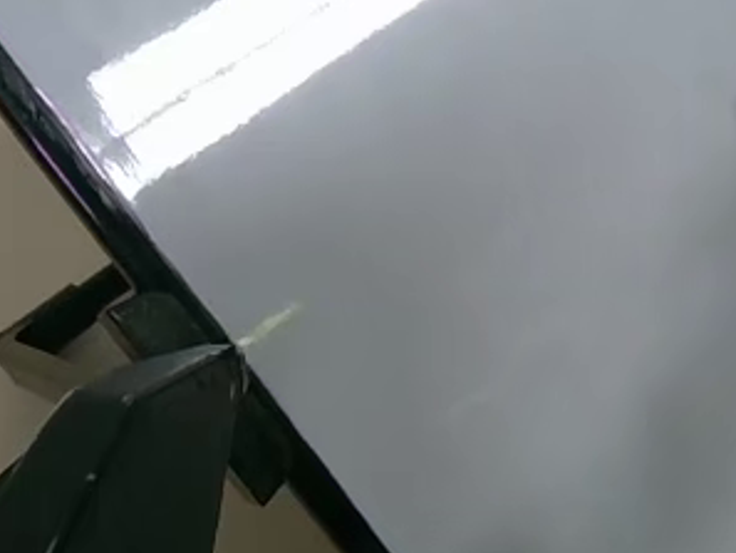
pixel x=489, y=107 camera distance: 14.4 cm
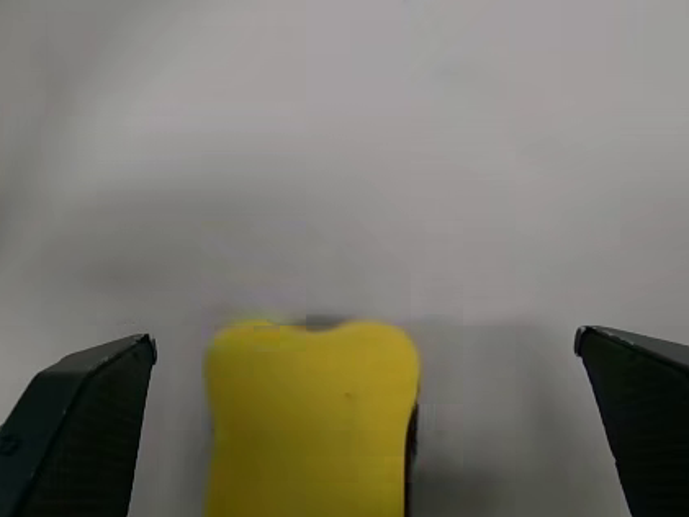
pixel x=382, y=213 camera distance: 14.6 cm
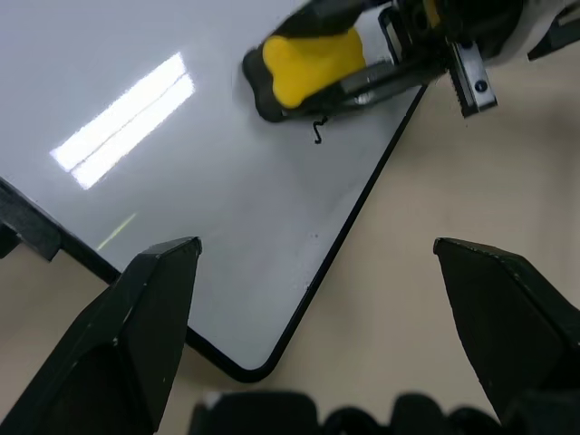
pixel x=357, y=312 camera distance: 16.5 cm
